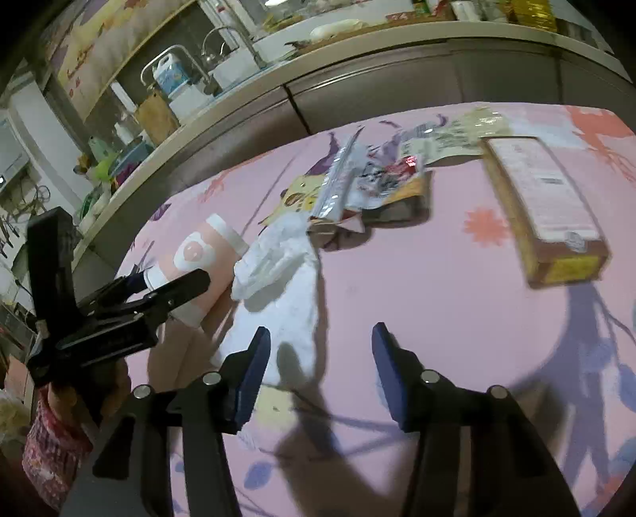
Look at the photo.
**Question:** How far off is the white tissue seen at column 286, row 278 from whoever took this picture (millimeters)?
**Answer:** Somewhere near 175 mm.

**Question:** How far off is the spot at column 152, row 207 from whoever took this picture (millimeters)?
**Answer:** Somewhere near 637 mm.

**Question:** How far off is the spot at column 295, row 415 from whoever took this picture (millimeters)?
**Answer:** Somewhere near 124 mm.

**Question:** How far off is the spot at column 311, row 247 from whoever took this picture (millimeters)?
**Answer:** Somewhere near 179 mm.

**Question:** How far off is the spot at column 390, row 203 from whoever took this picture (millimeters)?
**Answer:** Somewhere near 151 mm.

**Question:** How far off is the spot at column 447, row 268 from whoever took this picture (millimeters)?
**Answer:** Somewhere near 131 mm.

